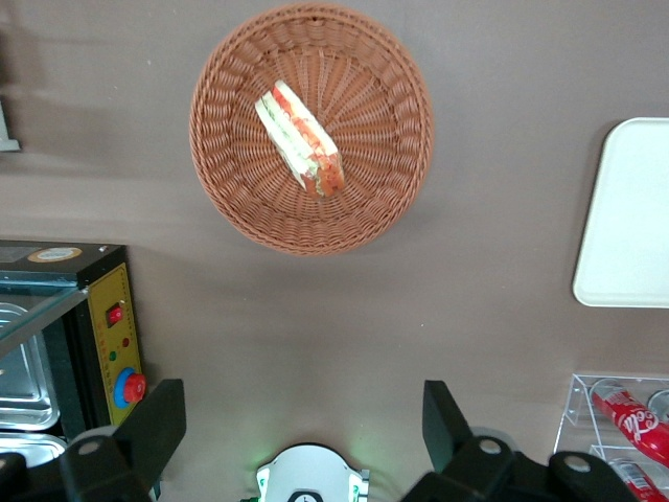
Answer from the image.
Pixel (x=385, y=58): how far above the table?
1.5 inches
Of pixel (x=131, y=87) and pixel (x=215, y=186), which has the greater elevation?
pixel (x=215, y=186)
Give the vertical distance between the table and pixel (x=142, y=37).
0.0 inches
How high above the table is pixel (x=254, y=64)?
0.7 inches
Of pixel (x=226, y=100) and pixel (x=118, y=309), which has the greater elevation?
pixel (x=118, y=309)
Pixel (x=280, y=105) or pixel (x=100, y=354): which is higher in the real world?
pixel (x=100, y=354)
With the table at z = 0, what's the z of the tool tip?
16.7 inches
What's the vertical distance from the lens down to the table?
22.1 inches
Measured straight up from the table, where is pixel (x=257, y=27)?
2.2 inches
